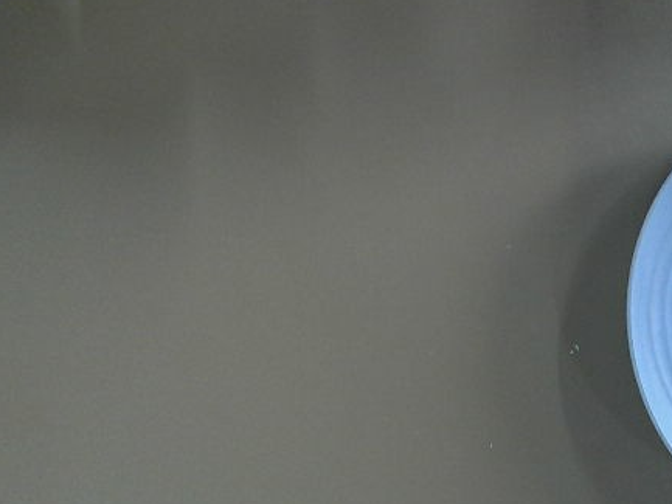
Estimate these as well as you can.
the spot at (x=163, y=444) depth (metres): 0.354
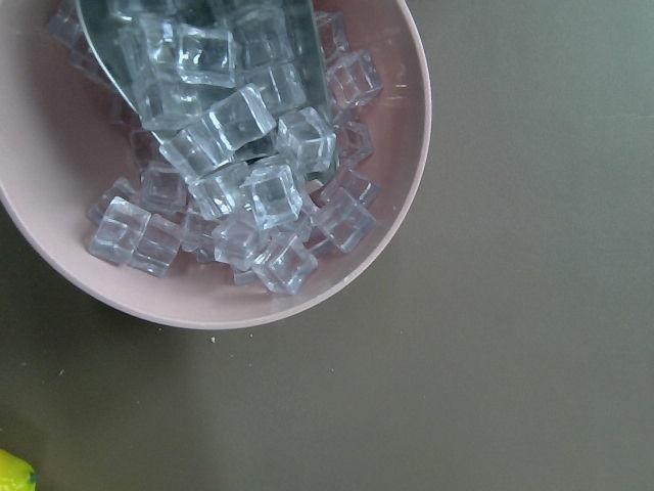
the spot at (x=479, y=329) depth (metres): 0.342
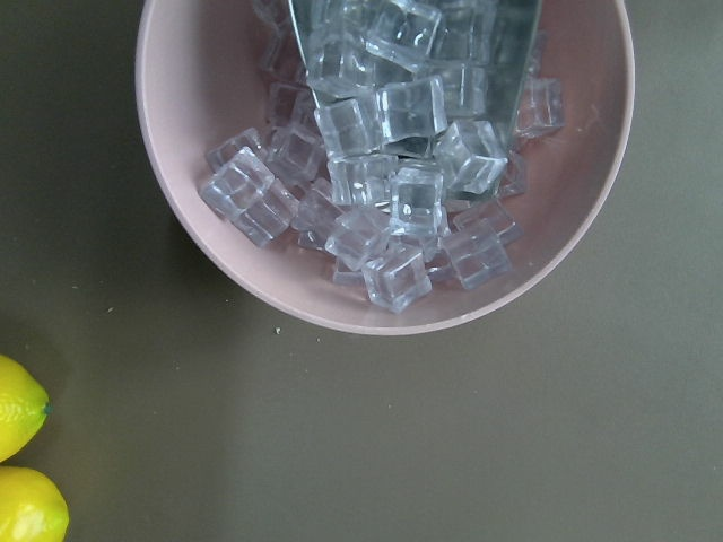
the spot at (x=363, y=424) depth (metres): 0.329
